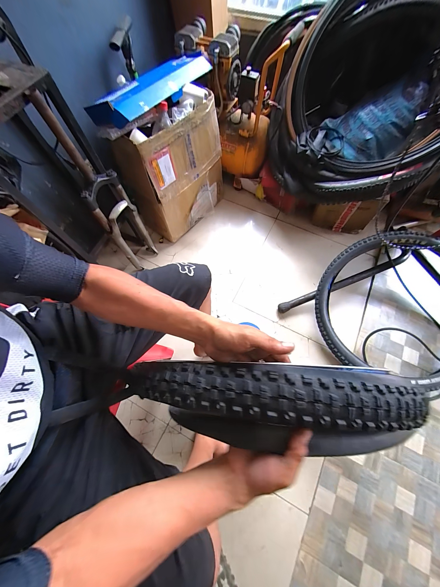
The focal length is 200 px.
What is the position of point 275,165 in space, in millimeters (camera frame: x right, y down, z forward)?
(281, -649, 1036)

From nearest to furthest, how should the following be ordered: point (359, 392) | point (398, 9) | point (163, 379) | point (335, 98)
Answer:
point (359, 392)
point (163, 379)
point (398, 9)
point (335, 98)

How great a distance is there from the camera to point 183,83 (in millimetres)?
765

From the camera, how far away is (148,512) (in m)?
0.262

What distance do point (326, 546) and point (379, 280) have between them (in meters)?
1.093

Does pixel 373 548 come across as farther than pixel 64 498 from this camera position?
Yes

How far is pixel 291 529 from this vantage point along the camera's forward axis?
2.316 ft

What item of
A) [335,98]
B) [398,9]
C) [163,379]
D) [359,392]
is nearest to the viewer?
[359,392]

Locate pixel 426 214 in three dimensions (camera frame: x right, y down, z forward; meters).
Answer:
(1.112, -0.427, 1.103)

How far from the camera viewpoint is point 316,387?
0.880ft

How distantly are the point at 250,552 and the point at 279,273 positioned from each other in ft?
3.519

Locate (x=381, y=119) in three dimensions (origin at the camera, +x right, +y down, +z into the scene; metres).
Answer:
(0.641, -0.691, 0.813)

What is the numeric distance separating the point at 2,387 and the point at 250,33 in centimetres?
152.4

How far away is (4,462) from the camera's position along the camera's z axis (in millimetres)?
222

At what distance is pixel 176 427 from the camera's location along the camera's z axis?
2.707ft

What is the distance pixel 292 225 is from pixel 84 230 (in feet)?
3.709

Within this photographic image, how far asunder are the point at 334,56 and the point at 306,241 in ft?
2.418

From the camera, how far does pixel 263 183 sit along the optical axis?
1147mm

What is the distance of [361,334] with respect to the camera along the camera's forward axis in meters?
0.953

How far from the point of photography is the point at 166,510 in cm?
26.5

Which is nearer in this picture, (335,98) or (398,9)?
(398,9)

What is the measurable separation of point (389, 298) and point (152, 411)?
123.2 centimetres
